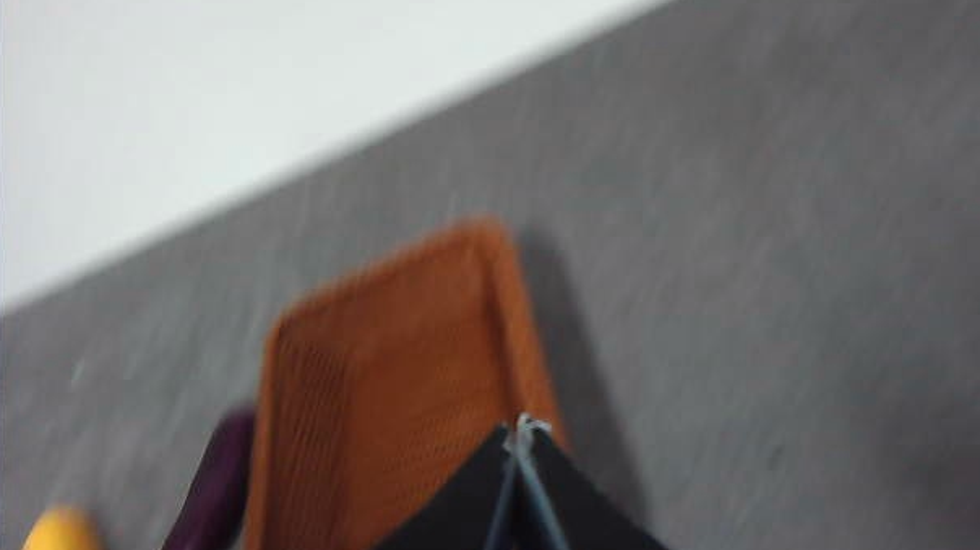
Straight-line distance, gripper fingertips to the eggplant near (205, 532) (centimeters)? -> 41.0
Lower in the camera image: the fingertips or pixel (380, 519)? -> pixel (380, 519)
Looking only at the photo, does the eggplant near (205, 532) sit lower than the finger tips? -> yes
